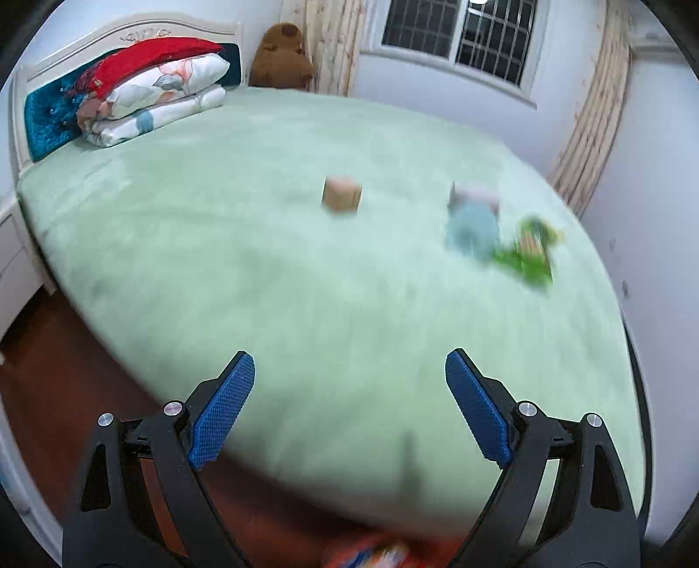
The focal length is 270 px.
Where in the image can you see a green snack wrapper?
(530, 253)

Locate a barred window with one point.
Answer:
[459, 34]

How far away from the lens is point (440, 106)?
1794mm

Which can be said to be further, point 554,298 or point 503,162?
point 503,162

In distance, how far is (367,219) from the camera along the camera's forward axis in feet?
1.01

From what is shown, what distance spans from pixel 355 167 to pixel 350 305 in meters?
0.32

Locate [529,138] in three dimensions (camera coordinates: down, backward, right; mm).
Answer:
(-1216, -1626, 1485)

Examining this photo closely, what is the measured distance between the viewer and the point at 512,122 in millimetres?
1620

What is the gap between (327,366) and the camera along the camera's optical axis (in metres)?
0.17

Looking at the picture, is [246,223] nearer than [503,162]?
Yes

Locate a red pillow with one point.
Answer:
[149, 55]

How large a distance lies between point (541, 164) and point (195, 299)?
2539mm

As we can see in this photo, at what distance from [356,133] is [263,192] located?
1.462ft

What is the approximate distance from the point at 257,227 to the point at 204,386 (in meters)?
0.21

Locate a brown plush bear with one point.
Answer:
(282, 57)

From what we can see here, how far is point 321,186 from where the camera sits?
0.36 metres

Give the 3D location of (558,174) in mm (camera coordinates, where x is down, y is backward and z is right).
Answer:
(-915, -1611, 1738)

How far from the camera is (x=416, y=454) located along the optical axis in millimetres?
135

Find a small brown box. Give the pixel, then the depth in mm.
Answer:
(342, 195), 304 mm

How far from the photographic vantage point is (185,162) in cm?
40.9

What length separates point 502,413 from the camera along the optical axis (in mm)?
67

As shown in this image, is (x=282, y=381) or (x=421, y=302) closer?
(x=282, y=381)
